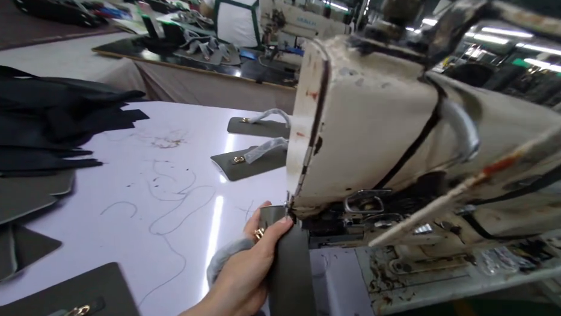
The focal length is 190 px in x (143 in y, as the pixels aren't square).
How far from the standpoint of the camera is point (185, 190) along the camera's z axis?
1.474 ft

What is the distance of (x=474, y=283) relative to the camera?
280 mm

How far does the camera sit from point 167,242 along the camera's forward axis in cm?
36.2

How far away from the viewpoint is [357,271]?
0.992ft

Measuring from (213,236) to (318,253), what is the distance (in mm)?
196

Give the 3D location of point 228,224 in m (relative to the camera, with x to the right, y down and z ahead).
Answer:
(-0.096, 0.170, 0.384)

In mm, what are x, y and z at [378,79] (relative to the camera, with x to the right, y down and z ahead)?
(31, -33, 57)

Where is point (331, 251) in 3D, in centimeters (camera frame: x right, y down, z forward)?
(9.6, 24.3, 33.4)

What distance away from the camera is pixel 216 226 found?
381 millimetres

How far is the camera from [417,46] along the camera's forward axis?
0.057m

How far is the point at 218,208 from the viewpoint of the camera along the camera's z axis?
41.2 cm

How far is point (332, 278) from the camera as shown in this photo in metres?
0.294

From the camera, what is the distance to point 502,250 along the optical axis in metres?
0.320
